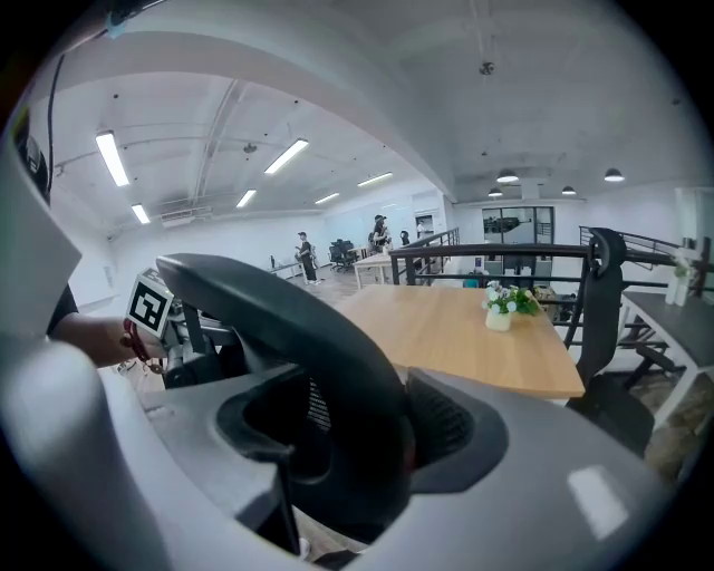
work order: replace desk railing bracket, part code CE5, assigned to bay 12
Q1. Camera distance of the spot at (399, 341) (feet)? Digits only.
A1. 2.2

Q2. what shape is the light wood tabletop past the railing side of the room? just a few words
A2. flat and rectangular

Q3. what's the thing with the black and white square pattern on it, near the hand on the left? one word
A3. marker

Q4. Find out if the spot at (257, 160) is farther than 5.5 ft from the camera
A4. Yes

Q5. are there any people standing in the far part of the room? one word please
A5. yes

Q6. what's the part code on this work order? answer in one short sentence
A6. the part code is CE5.

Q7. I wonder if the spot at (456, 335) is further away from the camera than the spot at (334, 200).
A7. No

